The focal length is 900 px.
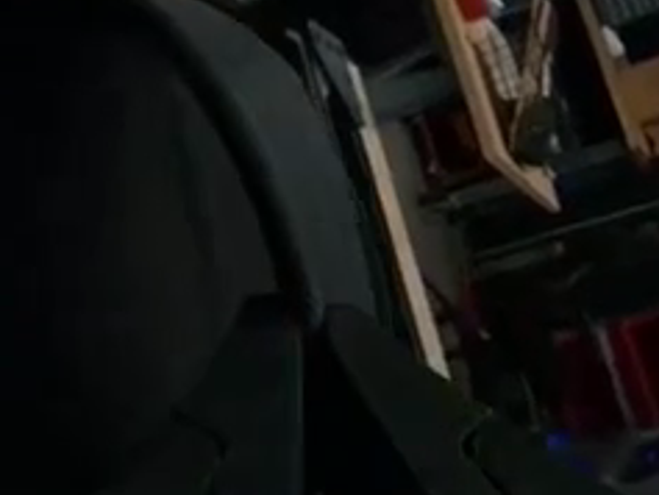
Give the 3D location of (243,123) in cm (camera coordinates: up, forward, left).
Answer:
(1.5, 10.6, 1.0)

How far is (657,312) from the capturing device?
12.026 feet

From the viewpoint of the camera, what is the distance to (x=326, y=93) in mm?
571

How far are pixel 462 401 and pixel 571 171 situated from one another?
3719 mm

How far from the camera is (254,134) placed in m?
0.106

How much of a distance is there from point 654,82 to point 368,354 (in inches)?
145.93

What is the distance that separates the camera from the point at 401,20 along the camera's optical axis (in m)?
2.331

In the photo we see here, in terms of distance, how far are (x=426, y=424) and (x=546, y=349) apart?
12.246 ft

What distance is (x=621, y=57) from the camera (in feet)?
11.753

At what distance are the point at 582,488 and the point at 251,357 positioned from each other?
0.111ft

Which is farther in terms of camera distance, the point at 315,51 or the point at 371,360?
the point at 315,51

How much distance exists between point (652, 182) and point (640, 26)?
0.625 meters

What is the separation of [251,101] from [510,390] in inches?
146.01

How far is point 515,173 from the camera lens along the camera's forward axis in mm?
1812

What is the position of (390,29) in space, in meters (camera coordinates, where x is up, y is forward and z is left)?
(0.571, 2.358, -0.154)

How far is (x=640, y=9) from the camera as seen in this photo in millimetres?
3601

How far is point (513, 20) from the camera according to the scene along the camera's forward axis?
2.225 meters

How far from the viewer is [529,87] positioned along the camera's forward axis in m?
1.934

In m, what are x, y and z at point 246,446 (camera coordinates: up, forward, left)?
(-0.015, 0.070, 0.007)
